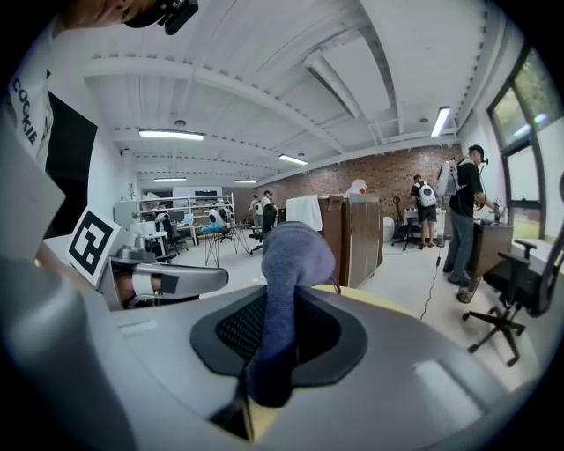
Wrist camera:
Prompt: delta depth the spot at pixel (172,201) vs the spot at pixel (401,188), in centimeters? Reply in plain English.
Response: The spot at pixel (172,201) sits deeper in the scene than the spot at pixel (401,188), by 144cm.

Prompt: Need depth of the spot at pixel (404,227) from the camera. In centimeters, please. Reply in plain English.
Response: From the lens, the spot at pixel (404,227) is about 233cm away.

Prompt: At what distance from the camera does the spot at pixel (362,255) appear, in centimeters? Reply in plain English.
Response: The range from the camera to the spot at pixel (362,255) is 112cm.

